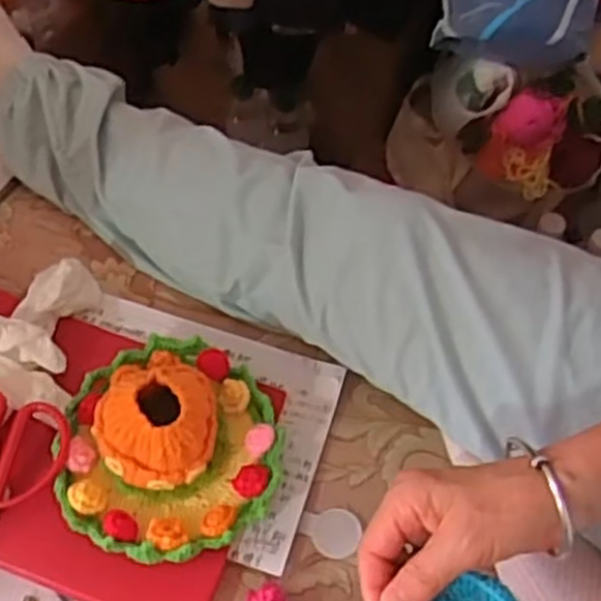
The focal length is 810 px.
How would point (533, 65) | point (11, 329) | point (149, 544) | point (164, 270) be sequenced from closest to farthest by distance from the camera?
1. point (149, 544)
2. point (11, 329)
3. point (164, 270)
4. point (533, 65)

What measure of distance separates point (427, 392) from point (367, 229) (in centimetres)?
11.5

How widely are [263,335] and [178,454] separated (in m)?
0.147

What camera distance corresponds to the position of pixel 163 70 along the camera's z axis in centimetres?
120.1

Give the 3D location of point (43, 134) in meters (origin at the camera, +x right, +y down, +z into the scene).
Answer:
(-0.206, -0.133, 0.640)

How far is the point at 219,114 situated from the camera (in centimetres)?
126.8

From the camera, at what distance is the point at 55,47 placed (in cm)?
117.1

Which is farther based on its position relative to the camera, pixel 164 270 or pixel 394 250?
pixel 164 270

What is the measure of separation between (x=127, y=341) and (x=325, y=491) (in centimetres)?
18.0

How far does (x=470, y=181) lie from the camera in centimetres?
103.4

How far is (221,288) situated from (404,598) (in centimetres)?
27.0

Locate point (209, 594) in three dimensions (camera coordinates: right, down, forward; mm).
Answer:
(-57, 183, 504)

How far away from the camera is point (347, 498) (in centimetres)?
55.5

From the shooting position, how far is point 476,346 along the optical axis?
50.9 cm

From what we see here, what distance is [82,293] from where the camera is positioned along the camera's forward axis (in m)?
0.599

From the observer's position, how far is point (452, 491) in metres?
0.410

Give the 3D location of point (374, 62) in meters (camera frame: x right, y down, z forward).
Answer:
(0.094, -0.304, 1.034)

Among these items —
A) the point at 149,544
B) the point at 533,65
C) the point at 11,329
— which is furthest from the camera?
the point at 533,65

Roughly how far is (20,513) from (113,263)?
8.38 inches

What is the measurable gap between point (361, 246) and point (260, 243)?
74 mm

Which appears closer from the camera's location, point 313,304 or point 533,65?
point 313,304

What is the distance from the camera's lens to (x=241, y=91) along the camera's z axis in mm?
1158

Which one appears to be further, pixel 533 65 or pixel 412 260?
pixel 533 65
